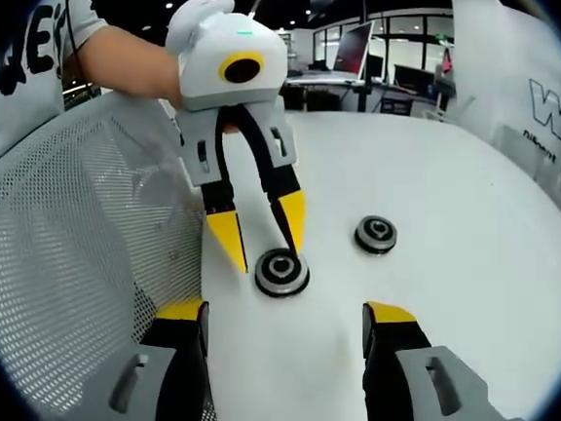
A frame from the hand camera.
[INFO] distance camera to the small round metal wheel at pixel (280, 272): 6.0 inches.
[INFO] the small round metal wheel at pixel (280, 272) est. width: 1.7 inches.
